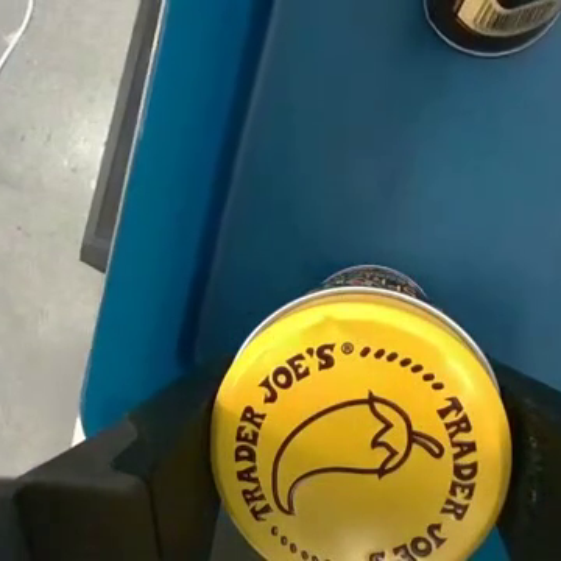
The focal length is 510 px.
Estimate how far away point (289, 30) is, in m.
0.191
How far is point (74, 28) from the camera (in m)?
1.066
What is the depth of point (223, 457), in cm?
8.0
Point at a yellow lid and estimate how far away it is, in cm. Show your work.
Position in the image: (363, 433)
Edge pixels: (212, 427), (507, 427)
Apparent size = 507 − 212 = 295 px
Real size ≈ 4.6 cm
Depth = focal length × real size / apparent size = 510 × 4.6 / 295 = 8.0 cm
